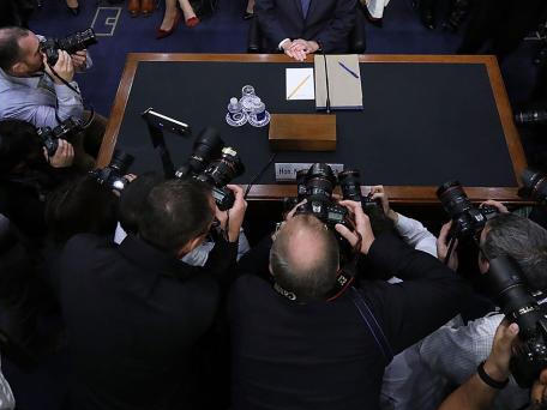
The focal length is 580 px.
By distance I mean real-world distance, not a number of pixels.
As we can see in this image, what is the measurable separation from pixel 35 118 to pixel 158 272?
4.91 ft

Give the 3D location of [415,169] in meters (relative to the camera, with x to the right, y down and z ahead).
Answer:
(0.69, -0.17, 2.74)

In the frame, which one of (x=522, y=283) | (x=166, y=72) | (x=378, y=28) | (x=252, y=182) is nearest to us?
(x=522, y=283)

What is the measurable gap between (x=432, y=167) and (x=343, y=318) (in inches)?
47.3

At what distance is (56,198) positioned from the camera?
2284mm

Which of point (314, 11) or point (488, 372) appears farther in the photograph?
point (314, 11)

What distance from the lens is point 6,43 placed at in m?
2.72

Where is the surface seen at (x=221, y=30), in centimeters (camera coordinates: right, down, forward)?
(-43, -144, 462)

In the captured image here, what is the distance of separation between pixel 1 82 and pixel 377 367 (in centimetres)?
231

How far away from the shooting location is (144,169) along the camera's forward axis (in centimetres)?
279

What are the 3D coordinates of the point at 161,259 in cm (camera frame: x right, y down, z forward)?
(-35, 17, 188)

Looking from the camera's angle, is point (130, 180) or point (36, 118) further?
point (36, 118)

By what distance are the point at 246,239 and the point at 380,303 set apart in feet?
3.46

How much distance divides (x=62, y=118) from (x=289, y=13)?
58.4 inches

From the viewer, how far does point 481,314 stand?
1.98 meters

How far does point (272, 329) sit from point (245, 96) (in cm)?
150

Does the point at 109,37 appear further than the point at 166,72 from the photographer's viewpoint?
Yes

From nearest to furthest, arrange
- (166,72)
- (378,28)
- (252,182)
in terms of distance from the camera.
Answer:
(252,182)
(166,72)
(378,28)

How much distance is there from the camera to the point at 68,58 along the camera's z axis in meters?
2.89

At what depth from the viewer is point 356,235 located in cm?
217

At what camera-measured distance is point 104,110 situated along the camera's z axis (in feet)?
13.6

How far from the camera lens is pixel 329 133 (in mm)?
2756

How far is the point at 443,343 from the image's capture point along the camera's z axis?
83.6 inches
